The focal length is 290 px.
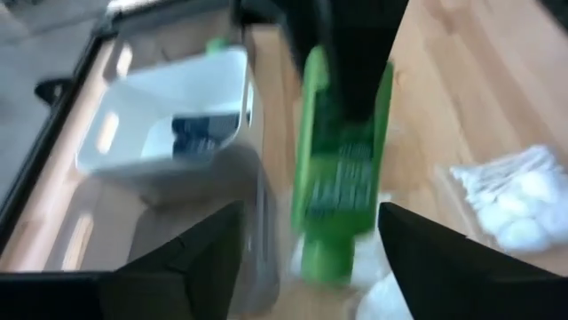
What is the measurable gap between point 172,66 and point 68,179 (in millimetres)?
238

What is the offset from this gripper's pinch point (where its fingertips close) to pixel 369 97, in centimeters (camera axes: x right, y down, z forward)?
(2.3, -4.5, 0.4)

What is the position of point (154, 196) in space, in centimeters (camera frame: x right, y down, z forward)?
(-15.5, 3.9, 33.8)

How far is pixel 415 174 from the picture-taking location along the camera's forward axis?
287 mm

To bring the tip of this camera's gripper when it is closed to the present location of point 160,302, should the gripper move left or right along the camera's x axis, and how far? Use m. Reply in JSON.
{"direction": "left", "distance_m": 0.032}

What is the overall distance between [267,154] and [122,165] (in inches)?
6.09

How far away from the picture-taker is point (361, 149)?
0.378 feet

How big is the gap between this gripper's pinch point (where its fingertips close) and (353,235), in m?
0.02

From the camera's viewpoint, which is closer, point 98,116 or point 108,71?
point 98,116

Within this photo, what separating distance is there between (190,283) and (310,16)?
12.6 cm

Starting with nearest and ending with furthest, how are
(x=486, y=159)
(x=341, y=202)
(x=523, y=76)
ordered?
1. (x=341, y=202)
2. (x=486, y=159)
3. (x=523, y=76)

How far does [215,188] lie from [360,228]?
0.789 feet

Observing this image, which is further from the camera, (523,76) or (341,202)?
(523,76)

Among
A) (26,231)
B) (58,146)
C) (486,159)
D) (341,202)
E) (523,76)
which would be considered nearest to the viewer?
(341,202)

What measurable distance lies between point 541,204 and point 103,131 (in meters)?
0.45

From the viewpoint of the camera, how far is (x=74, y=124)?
0.48 meters

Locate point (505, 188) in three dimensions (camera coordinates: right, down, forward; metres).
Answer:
(0.186, 0.022, 0.242)

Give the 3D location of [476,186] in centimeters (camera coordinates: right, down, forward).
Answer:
(17.0, 2.1, 25.5)

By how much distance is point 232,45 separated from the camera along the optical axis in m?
0.44

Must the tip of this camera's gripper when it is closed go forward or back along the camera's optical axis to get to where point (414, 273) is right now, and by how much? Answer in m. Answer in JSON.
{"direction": "back", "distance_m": 0.027}

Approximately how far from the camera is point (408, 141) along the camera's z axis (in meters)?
0.31

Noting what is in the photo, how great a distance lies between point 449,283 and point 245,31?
467 mm

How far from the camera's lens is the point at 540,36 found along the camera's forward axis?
330mm

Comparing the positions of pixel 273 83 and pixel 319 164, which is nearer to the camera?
pixel 319 164

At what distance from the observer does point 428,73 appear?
13.60 inches

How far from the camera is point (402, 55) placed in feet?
1.21

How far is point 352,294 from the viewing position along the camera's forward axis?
0.25 metres
